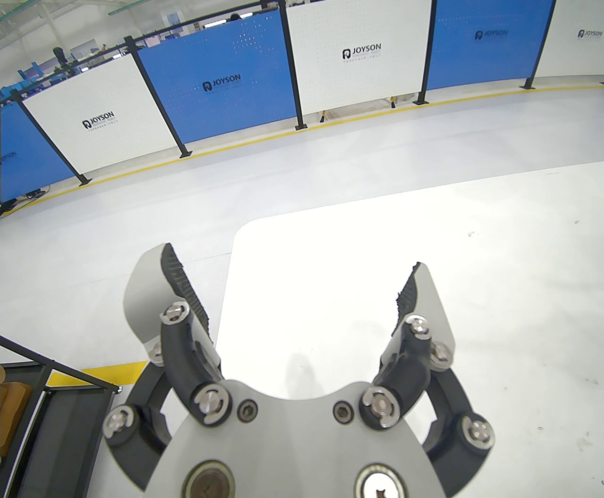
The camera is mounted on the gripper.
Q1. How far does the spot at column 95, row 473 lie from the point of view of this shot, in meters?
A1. 0.725

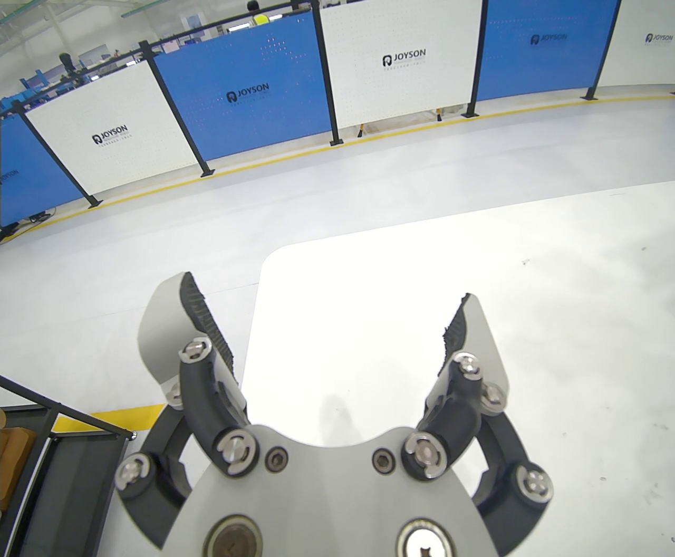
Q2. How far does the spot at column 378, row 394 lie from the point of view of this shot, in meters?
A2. 0.259

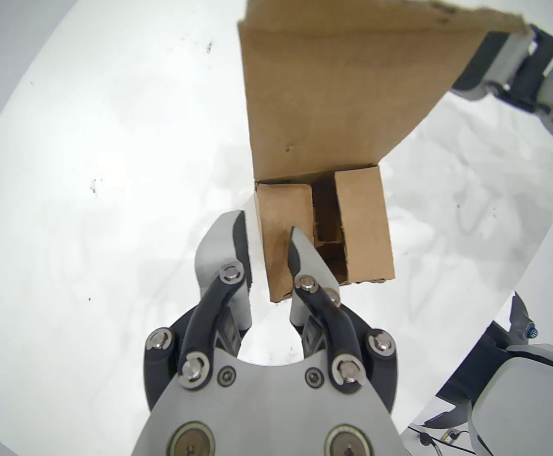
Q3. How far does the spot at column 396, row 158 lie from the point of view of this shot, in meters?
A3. 0.212

